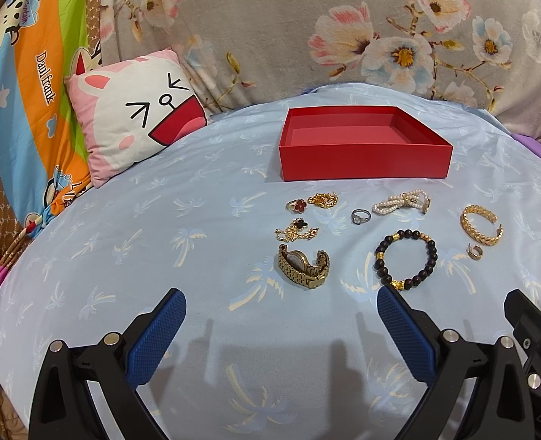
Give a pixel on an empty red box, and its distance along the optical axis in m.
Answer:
(362, 151), 0.262 m

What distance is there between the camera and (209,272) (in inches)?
7.80

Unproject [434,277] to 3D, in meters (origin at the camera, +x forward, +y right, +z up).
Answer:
(0.152, 0.133, -0.048)

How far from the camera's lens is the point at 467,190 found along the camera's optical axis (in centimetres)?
23.3

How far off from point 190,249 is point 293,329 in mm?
133

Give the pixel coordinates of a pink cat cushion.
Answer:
(134, 109)

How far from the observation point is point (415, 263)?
16.8 cm

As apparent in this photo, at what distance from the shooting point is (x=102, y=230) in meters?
0.282

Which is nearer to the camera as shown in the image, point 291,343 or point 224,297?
point 291,343

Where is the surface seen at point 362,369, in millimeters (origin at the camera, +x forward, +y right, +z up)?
(113, 55, -92)

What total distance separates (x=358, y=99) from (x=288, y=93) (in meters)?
0.211

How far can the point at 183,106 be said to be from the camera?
527 mm

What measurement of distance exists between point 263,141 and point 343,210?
271 millimetres

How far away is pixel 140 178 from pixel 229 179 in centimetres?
21.7

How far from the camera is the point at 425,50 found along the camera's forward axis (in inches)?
15.55

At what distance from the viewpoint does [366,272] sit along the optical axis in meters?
0.172

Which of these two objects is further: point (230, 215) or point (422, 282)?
point (230, 215)

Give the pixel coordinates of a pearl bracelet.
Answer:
(401,204)

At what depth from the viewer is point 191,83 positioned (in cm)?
63.4

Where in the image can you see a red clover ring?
[296, 205]

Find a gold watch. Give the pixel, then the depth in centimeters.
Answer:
(304, 264), 17.1 centimeters

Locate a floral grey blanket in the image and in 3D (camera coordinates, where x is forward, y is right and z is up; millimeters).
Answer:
(355, 29), at (416, 211, 485)

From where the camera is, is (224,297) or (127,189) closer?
(224,297)
